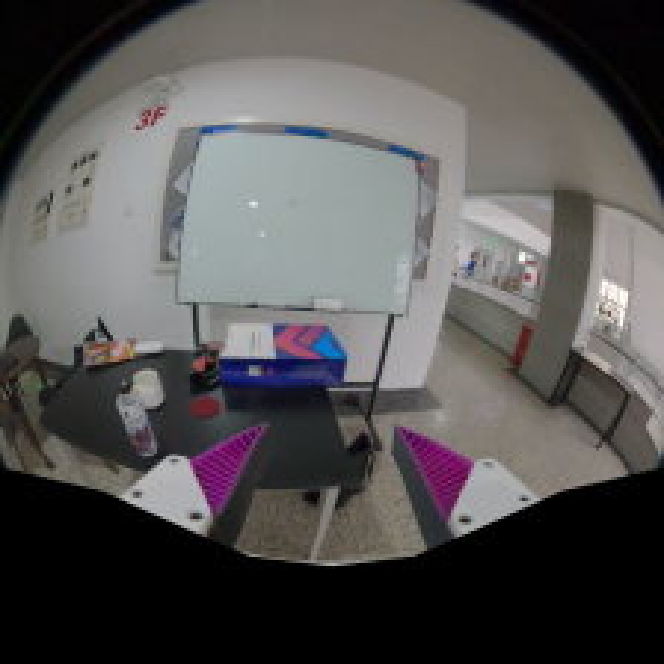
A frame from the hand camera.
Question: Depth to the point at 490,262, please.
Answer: 385.2 cm

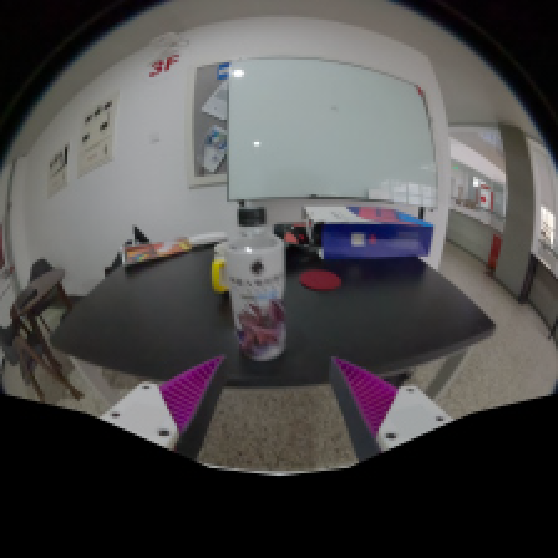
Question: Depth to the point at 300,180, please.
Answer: 96.7 cm

